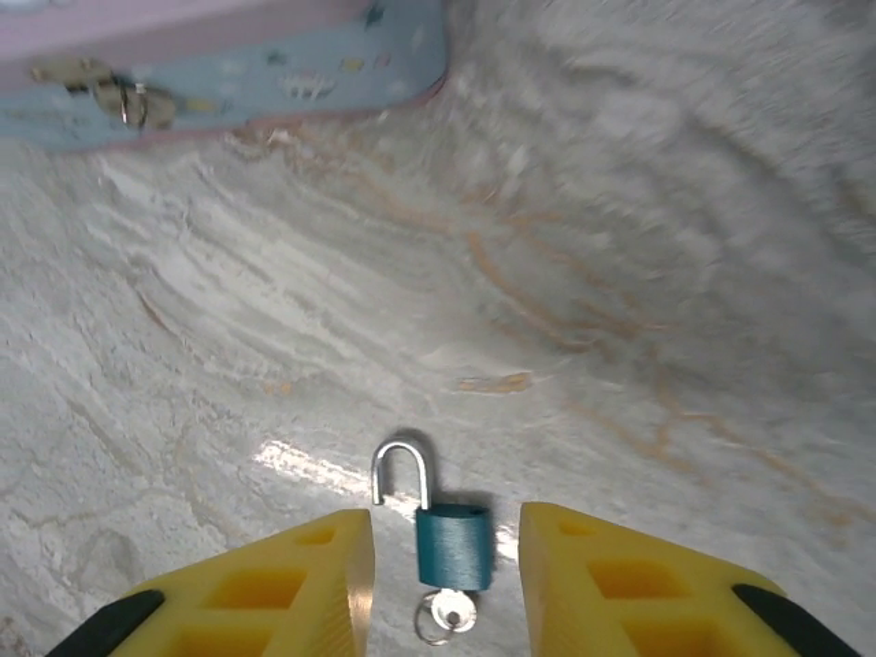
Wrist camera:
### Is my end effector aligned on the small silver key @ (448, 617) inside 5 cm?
no

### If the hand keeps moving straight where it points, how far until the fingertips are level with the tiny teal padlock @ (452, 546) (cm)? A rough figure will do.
5

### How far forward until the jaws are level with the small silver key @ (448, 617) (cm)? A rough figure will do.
5

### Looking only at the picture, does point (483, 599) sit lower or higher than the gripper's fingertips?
lower

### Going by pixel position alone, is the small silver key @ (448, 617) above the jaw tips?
no

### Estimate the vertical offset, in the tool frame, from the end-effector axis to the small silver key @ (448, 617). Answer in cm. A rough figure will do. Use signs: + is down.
10

